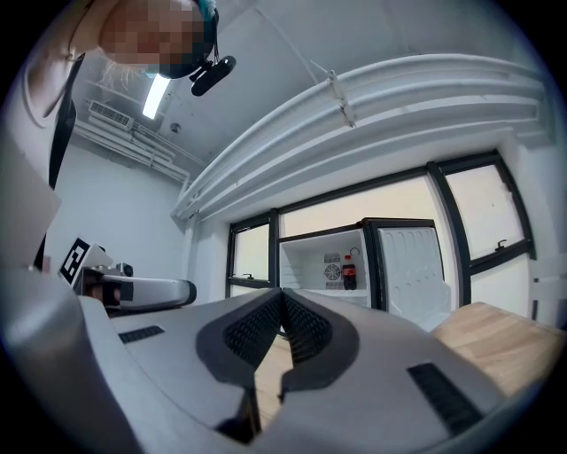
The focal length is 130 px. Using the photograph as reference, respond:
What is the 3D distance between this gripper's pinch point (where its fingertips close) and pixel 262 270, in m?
1.559

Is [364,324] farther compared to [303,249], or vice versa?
[303,249]

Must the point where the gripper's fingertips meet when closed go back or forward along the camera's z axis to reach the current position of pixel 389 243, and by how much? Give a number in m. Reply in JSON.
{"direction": "forward", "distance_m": 0.258}

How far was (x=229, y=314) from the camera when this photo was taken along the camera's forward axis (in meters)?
0.064

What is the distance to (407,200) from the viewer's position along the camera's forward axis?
86.5cm

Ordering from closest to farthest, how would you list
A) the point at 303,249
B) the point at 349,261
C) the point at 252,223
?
the point at 349,261 → the point at 303,249 → the point at 252,223

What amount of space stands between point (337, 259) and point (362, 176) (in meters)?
0.812

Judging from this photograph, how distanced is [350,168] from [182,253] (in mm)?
2829

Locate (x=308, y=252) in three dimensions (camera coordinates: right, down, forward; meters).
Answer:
(0.139, 0.163, 0.762)

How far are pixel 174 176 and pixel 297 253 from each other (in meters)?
2.789

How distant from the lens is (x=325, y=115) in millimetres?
735

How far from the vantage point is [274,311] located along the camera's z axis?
92 millimetres

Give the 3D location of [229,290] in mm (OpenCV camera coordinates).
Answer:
(-827, 981, 1778)

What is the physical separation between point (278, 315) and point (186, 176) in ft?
9.734

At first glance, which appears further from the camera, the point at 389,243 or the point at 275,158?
the point at 275,158

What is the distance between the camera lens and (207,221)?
2.154 meters

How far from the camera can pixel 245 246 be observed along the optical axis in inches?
72.82

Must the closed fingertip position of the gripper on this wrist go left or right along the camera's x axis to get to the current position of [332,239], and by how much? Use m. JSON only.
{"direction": "right", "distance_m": 0.212}

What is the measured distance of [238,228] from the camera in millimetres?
1989

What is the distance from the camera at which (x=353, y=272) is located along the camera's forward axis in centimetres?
54.5

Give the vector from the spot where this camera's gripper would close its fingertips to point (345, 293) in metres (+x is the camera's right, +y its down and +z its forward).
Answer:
(0.260, 0.233, 0.384)

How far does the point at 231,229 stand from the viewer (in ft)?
6.845

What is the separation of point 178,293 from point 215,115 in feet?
8.413

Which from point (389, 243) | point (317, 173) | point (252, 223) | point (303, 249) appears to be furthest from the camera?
point (252, 223)

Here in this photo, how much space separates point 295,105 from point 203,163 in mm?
2718

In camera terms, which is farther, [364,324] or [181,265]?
[181,265]

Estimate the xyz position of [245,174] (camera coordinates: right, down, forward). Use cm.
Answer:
(-39.5, -50.6, 127.7)
